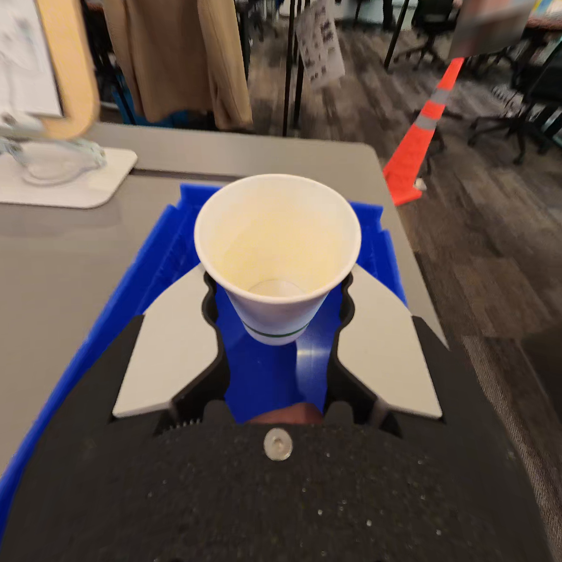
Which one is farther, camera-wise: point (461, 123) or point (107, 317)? Point (461, 123)
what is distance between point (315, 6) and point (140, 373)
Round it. 8ft
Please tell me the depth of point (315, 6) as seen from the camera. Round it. 5ft
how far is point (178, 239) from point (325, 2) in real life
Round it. 7ft
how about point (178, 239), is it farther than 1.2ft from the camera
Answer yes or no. No
